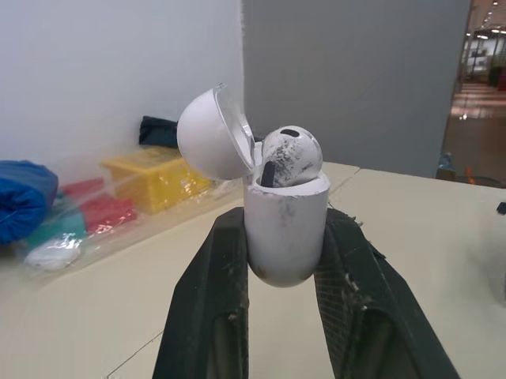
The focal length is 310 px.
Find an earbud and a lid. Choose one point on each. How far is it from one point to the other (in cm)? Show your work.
Earbud: pixel (292, 154), depth: about 7.1 cm
Lid: pixel (215, 136), depth: about 6.8 cm
Offset in the image plane: about 1.8 cm
Depth offset = 7.1 - 6.8 = 0.3 cm
Straight-line distance = sqrt(offset in the image plane^2 + depth offset^2) = sqrt(1.8^2 + 0.3^2) = 1.8 cm
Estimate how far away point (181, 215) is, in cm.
48.4
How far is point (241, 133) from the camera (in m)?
0.073
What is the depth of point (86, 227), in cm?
40.5
